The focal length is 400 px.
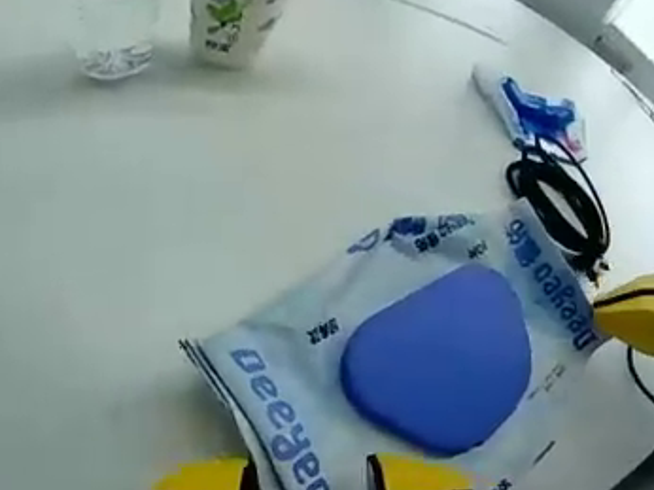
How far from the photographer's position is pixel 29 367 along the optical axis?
0.108 metres

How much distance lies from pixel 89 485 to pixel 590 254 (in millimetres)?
316

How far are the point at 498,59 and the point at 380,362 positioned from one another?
480 mm

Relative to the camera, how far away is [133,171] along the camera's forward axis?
171mm

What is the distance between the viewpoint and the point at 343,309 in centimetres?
16.0

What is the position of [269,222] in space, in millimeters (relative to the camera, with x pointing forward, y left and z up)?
(180, 26, 10)

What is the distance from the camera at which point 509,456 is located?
15.1 cm

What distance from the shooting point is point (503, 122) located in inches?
13.22

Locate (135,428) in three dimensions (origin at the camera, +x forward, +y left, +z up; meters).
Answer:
(0.113, 0.065, -0.060)

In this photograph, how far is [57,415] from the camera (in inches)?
4.10

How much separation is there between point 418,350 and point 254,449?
3.03 inches

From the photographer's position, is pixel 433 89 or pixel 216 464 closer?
pixel 216 464

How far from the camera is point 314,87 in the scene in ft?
0.842

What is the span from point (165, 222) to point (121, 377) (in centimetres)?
6.9

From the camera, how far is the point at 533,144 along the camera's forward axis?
0.316 m

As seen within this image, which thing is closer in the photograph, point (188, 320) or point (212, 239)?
point (188, 320)

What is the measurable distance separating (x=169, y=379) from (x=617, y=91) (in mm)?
1293

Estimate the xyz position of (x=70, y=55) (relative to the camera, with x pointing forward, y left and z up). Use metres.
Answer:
(0.206, 0.168, 0.132)

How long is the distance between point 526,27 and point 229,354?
967mm

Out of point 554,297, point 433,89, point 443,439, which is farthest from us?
point 433,89

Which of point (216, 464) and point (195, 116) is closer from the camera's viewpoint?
point (216, 464)

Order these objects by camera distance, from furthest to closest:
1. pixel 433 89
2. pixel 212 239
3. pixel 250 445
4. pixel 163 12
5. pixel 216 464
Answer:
pixel 433 89 > pixel 163 12 > pixel 212 239 > pixel 250 445 > pixel 216 464

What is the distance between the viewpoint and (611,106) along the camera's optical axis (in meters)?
0.676
